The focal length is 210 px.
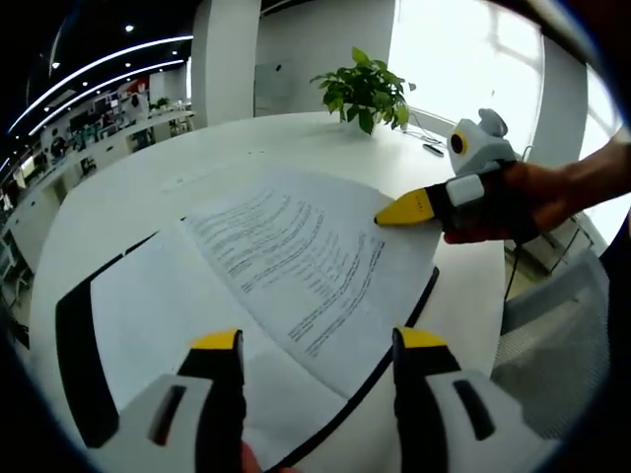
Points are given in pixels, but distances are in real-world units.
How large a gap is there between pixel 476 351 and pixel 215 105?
296.9cm

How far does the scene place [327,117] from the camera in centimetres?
108.9

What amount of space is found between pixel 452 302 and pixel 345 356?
0.15 metres

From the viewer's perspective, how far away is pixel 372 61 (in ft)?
1.94

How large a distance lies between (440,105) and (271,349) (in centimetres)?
250.1

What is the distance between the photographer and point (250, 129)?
2.392ft

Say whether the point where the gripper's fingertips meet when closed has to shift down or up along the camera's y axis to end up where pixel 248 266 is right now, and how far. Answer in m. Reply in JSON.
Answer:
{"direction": "up", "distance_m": 0.027}

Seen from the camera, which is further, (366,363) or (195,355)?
(366,363)

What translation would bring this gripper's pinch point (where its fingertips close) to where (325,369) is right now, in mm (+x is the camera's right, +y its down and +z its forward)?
(3, 44, 22)

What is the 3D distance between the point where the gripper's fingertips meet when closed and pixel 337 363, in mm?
50

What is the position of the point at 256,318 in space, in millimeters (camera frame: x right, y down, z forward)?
(-53, 72, 165)

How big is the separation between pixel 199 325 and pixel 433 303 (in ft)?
0.79

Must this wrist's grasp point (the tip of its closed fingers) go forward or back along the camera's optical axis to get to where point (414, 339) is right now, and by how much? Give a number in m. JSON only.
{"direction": "back", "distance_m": 0.028}

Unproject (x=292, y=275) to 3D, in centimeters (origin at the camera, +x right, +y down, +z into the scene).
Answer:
(-2.6, 3.9, 20.5)

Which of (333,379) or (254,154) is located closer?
(333,379)

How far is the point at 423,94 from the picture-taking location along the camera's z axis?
1659mm

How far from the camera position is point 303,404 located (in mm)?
114

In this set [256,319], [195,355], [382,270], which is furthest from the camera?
[382,270]

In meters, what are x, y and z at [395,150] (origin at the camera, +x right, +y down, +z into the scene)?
(0.276, -0.305, 0.653)

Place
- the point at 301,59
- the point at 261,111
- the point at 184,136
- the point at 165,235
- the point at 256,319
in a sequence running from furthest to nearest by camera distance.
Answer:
the point at 261,111
the point at 301,59
the point at 184,136
the point at 165,235
the point at 256,319

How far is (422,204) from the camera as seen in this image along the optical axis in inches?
6.01

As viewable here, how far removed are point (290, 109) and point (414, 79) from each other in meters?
1.82

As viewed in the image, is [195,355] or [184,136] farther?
[184,136]

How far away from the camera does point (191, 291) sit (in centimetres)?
17.7

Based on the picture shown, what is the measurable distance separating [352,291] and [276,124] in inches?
33.90

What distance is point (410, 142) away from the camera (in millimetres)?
828

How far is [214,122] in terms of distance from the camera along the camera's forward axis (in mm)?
2160
